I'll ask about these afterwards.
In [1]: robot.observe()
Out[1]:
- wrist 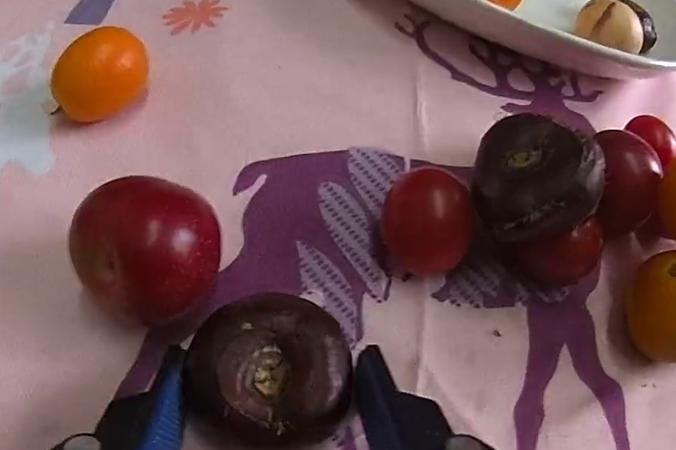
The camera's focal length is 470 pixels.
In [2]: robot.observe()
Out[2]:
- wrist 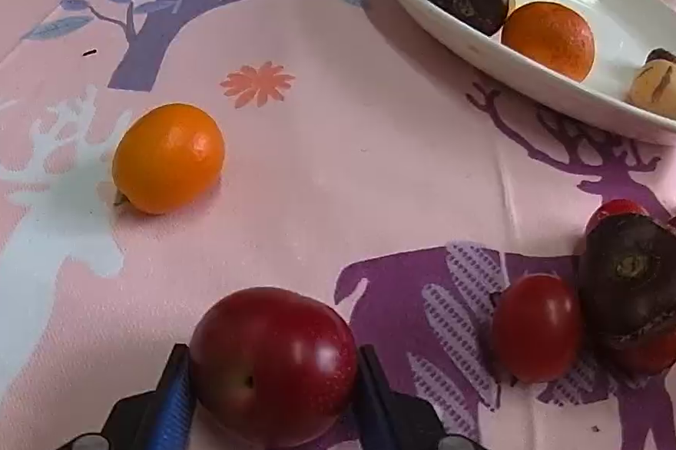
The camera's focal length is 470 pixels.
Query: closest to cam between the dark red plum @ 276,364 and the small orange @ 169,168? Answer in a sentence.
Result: It looks like the dark red plum is nearer.
